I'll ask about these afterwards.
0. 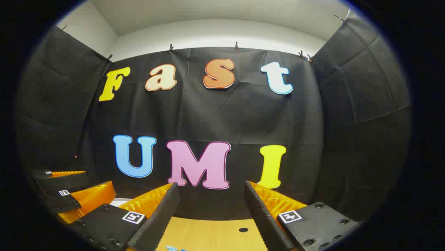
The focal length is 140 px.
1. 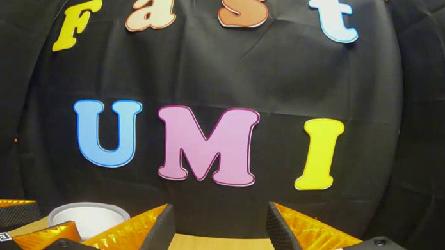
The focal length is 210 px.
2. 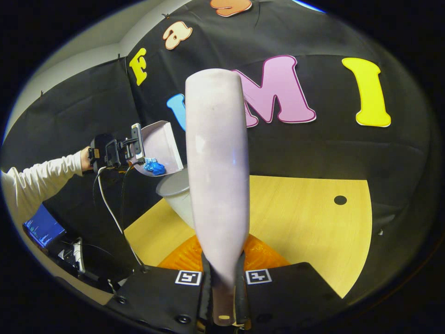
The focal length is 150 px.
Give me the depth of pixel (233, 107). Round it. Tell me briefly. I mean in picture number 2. Roughly 8 cm.
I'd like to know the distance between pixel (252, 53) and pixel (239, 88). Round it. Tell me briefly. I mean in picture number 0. Around 43 cm.
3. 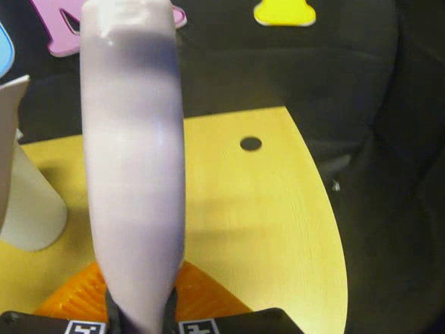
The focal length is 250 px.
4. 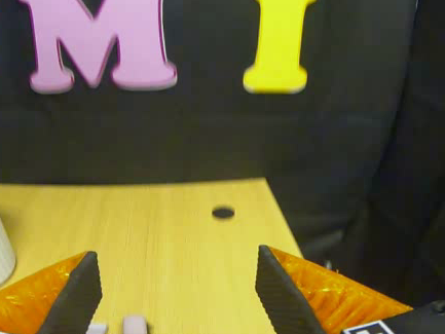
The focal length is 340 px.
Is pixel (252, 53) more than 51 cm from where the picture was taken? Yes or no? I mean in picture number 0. yes
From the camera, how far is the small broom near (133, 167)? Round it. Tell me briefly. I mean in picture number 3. Looks like 8 cm.
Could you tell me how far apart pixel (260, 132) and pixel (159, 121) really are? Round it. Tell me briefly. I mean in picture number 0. Just about 68 cm.
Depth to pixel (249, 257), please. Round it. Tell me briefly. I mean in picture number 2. About 8 cm.
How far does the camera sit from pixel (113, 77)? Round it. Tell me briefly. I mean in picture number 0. 88 cm from the camera.
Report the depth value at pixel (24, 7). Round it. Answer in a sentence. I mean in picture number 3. Pixel (24, 7) sits about 32 cm away.
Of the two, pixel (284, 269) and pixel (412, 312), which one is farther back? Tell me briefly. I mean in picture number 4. Looks like pixel (284, 269).
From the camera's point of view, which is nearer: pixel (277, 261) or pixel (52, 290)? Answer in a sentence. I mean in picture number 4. It's pixel (52, 290).
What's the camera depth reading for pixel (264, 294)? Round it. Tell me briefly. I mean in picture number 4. About 14 cm from the camera.
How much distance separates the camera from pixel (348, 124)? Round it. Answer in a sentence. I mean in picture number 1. The camera is 79 cm from pixel (348, 124).
